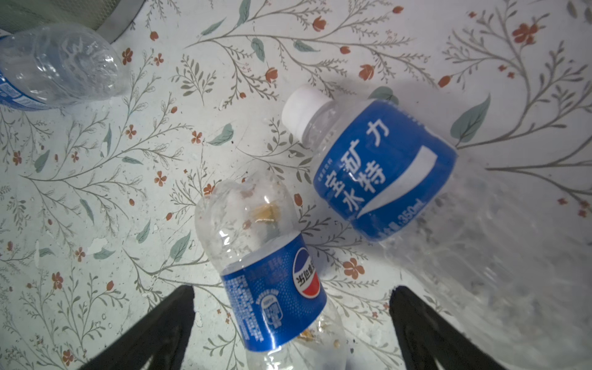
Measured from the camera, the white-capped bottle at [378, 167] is 9 cm away.
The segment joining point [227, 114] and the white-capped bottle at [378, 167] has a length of 15 cm.
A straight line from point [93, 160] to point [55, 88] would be 7 cm long.
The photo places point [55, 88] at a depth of 19 cm.
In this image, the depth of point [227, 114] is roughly 19 cm.
